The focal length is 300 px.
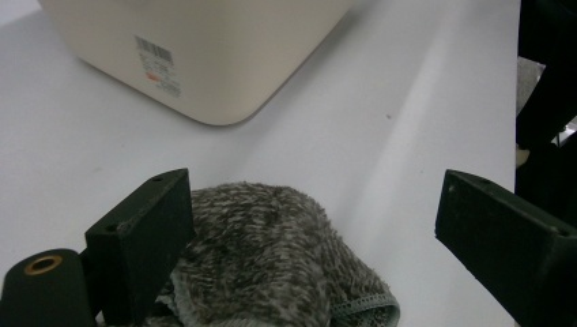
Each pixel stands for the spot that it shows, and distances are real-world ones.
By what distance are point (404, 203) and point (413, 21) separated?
0.239 m

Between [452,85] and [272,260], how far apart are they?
253 millimetres

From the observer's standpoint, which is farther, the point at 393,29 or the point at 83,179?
the point at 393,29

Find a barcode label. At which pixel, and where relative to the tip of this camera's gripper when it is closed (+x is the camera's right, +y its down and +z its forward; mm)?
[161,64], offset (-82, -63, 53)

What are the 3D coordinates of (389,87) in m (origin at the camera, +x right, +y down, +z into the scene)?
(0.090, -0.067, 0.261)

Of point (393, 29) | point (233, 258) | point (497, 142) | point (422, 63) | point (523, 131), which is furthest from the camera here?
point (523, 131)

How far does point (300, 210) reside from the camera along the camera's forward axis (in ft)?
0.435

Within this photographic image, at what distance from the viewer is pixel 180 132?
207mm

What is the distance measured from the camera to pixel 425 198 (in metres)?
0.201

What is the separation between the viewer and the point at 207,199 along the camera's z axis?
13.9 centimetres

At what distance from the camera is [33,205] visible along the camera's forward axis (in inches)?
6.59

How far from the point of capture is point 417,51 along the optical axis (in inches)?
11.75

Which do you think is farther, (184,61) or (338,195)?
(338,195)

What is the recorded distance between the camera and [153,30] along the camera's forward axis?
149 mm

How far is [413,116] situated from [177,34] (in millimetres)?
188

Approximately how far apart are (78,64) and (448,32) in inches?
14.33

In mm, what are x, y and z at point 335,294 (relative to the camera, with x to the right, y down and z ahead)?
(21, 59, 133)

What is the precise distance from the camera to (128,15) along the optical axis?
150mm

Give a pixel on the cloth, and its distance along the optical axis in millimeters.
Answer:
(272, 259), 110 millimeters
